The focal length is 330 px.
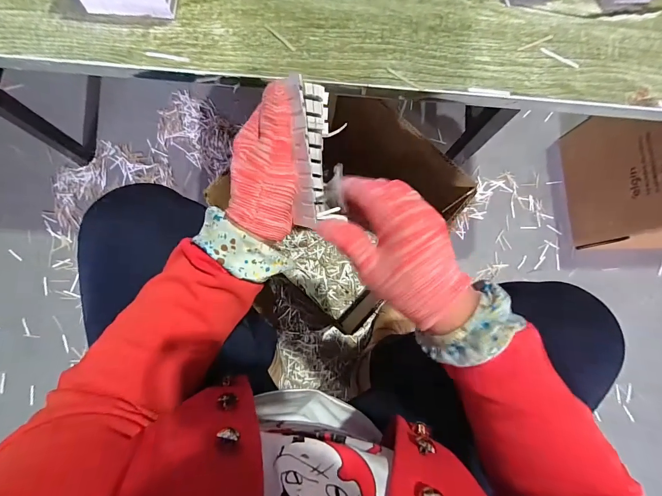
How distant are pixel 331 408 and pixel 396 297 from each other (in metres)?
0.197

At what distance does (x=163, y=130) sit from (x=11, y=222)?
1.363 ft

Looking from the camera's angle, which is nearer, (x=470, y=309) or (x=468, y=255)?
(x=470, y=309)

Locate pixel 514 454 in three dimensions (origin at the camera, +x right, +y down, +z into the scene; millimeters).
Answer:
(139, 157, 252)

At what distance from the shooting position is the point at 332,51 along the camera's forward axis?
311 millimetres

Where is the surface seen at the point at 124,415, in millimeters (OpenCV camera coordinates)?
(-160, 129, 255)

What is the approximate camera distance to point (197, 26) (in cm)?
31.1

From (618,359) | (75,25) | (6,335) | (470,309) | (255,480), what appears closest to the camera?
(255,480)

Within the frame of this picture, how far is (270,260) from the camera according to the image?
0.301 meters

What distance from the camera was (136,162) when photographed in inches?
31.18

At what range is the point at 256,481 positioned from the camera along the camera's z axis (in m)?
0.197

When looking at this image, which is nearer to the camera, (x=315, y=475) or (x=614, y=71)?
(x=315, y=475)

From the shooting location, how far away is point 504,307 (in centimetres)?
25.6

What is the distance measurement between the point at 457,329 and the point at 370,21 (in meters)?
0.295

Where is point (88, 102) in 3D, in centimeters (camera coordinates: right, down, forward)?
(-59.0, -35.4, 80.5)

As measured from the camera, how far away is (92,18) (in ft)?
1.008

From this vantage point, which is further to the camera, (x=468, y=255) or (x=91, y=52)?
(x=468, y=255)

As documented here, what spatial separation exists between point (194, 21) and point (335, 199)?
219 mm

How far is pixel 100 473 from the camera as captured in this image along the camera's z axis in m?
0.183

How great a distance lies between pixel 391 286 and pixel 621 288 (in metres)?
0.884

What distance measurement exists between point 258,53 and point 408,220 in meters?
0.215

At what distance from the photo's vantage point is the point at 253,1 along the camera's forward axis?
31.6 cm

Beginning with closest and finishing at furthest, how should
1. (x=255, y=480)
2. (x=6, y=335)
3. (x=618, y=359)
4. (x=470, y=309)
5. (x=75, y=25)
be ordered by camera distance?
(x=255, y=480)
(x=470, y=309)
(x=75, y=25)
(x=618, y=359)
(x=6, y=335)
